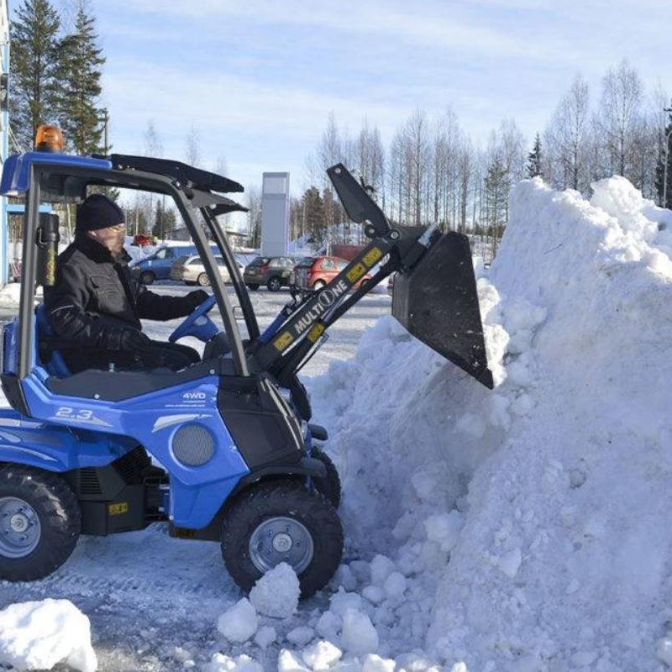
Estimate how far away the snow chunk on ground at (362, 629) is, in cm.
400.8
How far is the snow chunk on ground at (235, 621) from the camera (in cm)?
418.8
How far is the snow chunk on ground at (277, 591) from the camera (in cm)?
433.6
